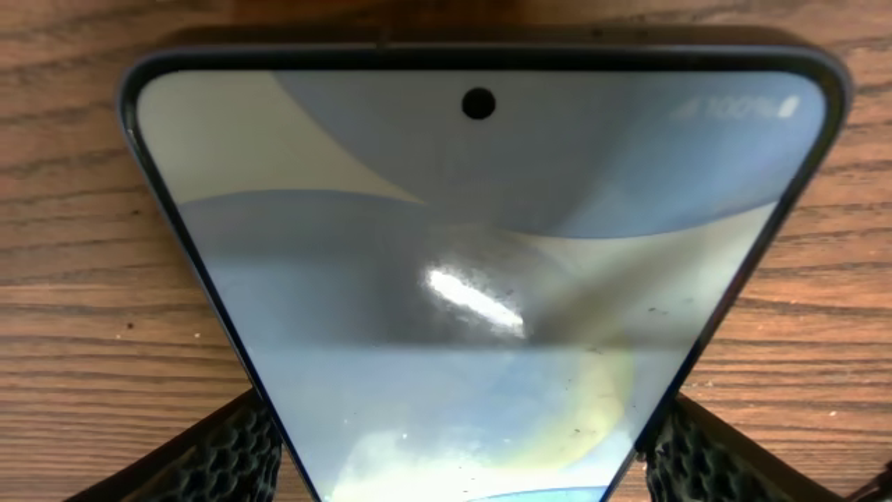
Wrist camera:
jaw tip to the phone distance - 33 mm
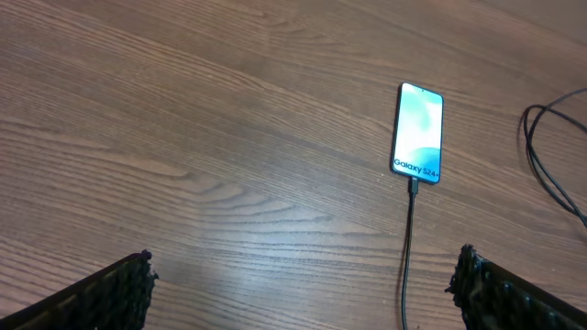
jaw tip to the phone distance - 381 mm
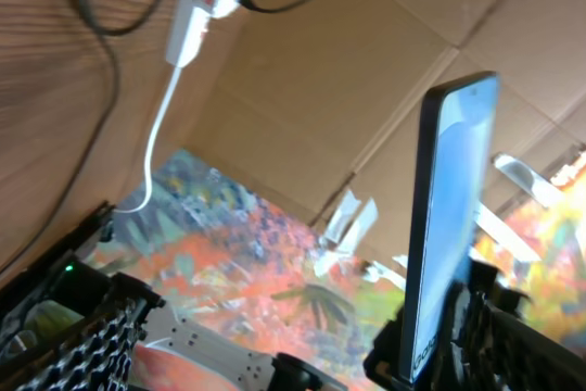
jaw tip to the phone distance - 119 mm
